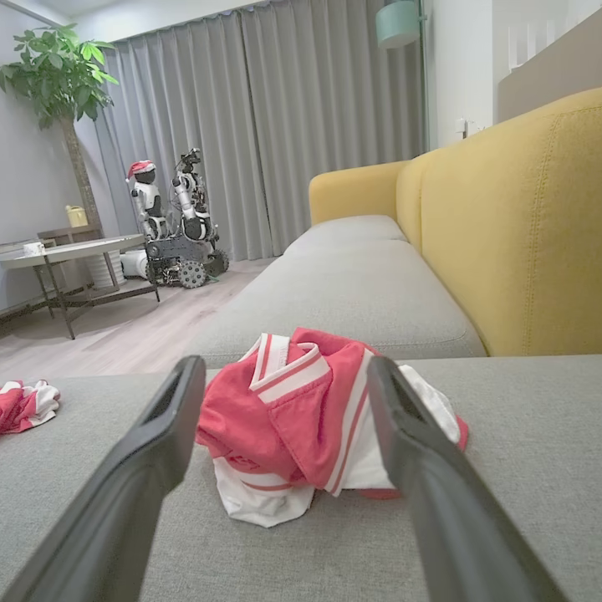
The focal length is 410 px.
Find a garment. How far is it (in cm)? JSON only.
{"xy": [285, 420], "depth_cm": 26.3}
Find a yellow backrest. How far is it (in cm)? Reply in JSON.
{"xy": [590, 207], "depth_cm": 51.9}
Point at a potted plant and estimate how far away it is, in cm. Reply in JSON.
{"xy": [58, 78], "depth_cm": 293.8}
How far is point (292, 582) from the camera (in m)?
0.245
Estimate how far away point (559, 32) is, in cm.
145.3
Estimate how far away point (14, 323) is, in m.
2.749
